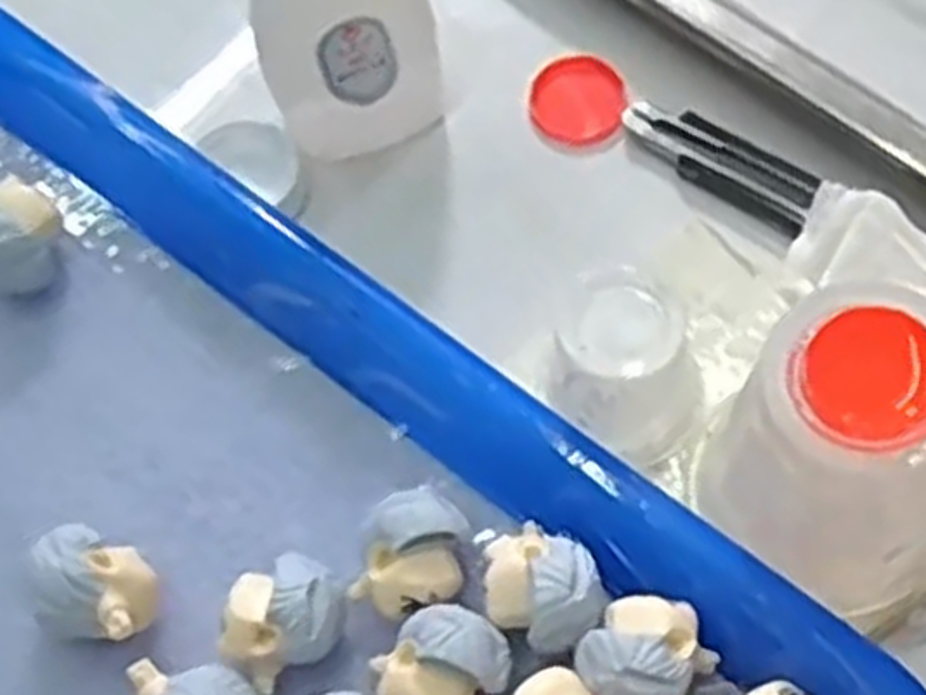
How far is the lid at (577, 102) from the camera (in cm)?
33.0
